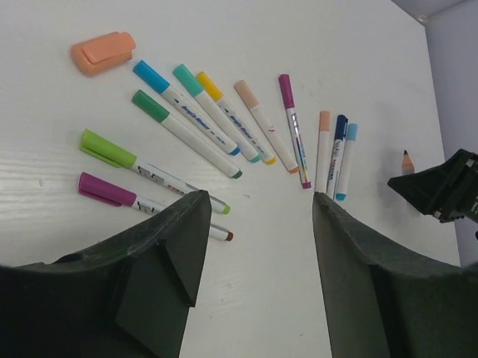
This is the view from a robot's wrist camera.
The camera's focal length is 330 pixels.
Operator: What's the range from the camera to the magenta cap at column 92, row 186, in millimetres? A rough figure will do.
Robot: ~230 mm
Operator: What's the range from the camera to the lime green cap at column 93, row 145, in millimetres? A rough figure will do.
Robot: ~236 mm
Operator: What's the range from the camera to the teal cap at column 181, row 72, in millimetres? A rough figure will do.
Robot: ~298 mm
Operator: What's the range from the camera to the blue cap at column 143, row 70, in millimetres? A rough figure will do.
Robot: ~272 mm
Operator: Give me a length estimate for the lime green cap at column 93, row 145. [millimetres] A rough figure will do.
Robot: ~40 mm
